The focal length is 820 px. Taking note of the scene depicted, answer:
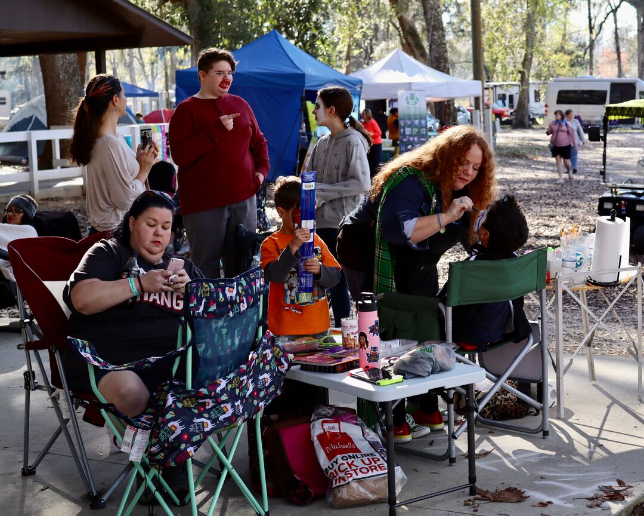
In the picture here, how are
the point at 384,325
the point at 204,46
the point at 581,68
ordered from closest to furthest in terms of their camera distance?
the point at 384,325, the point at 204,46, the point at 581,68

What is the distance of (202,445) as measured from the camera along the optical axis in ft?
13.3

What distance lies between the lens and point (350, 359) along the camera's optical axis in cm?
325

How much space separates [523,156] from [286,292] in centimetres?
2151

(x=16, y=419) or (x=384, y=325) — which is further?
(x=16, y=419)

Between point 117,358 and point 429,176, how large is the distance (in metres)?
1.63

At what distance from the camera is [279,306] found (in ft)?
13.1

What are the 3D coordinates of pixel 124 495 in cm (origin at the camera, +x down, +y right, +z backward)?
(85, -70, -291)

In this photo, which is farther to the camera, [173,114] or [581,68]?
[581,68]

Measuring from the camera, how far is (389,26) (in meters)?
43.2

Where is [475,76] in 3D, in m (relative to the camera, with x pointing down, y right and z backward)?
(-4.62, 3.92, -20.86)

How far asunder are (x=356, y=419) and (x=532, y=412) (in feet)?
4.42

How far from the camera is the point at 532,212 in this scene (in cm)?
1304

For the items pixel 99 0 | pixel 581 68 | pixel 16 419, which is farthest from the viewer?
pixel 581 68

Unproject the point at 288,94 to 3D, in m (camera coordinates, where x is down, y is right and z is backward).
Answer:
(-2.93, -0.61, -14.70)

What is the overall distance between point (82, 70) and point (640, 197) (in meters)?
14.6

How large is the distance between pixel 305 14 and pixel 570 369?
1617 cm

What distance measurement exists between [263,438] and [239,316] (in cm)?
71

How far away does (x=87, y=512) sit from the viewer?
10.8 ft

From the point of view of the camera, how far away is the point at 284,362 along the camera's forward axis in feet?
10.4

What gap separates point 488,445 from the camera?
391 centimetres

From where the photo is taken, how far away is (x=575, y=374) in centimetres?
499

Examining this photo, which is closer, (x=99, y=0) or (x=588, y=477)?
(x=588, y=477)
